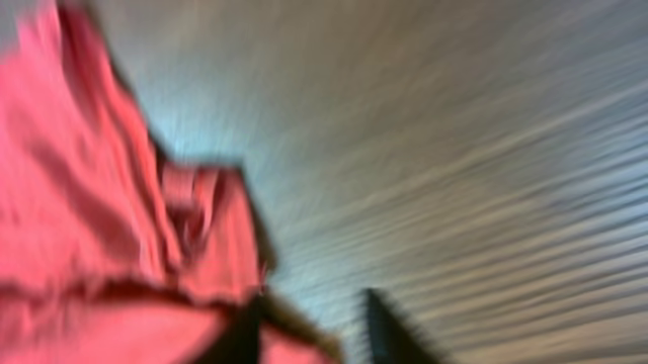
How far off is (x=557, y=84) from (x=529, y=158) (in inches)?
1.31

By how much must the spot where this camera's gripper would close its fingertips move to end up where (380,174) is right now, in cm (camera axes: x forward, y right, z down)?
(7.5, 3.1, -3.8)

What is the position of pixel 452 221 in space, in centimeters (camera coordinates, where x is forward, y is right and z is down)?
(16.8, 6.7, 2.1)

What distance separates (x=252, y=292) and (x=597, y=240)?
189 mm

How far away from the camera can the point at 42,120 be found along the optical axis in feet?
0.704

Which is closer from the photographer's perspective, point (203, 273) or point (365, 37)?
point (365, 37)

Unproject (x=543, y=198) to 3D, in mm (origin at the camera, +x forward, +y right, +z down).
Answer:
(154, 105, 8)

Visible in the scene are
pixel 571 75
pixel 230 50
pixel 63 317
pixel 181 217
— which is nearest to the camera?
pixel 571 75

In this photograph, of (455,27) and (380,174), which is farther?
(380,174)

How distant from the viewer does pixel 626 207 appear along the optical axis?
0.480 feet

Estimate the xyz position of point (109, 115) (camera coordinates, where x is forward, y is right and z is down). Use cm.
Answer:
(20.0, -13.0, -4.0)

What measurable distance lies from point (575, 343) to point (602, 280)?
3.9cm

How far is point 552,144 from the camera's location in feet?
0.479

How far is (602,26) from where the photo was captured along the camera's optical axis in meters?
0.130

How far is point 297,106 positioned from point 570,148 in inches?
5.04

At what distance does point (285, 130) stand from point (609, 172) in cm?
15.2

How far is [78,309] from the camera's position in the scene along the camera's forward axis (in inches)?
10.12

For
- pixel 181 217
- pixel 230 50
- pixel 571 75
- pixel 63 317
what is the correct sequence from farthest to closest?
pixel 63 317
pixel 181 217
pixel 230 50
pixel 571 75

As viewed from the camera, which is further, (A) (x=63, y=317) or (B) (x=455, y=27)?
(A) (x=63, y=317)

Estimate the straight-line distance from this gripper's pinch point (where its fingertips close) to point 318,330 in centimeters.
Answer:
12.9

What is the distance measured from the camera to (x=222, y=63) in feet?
0.568

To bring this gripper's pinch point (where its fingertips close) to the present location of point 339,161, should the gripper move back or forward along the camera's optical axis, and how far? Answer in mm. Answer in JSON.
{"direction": "forward", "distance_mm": 78}

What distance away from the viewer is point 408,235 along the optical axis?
0.176 metres

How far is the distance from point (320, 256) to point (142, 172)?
123mm

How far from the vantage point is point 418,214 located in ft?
0.561

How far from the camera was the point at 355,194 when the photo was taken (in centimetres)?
17.6

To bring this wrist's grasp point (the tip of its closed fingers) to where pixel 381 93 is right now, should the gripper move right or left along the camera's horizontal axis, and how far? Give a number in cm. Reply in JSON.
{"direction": "right", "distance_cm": 2.9}
